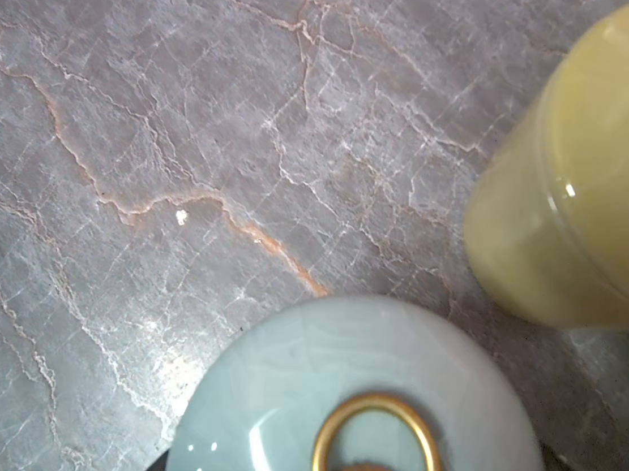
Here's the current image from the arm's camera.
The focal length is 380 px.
Input: Which is at a greater distance from the camera, the grey marbled table at (106, 125) or point (197, 314)?
Output: The grey marbled table at (106, 125)
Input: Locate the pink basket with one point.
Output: No pink basket in view
Input: How far away from the viewer does the pale blue tea canister at (342, 448) sit, in centimetres?
Output: 6.3 cm
